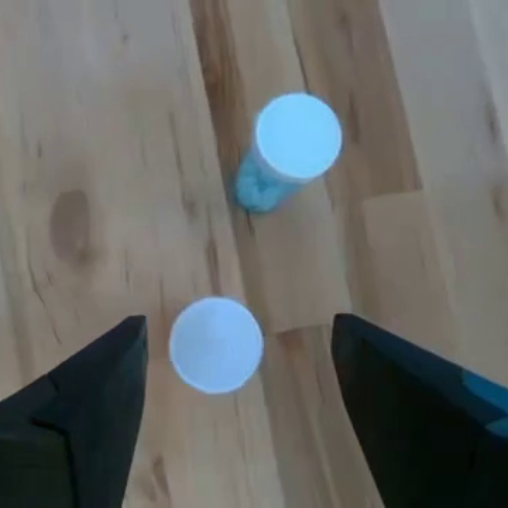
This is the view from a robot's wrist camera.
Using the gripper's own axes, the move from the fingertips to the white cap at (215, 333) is 0.7 cm left, 1.1 cm down and 1.7 cm forward.
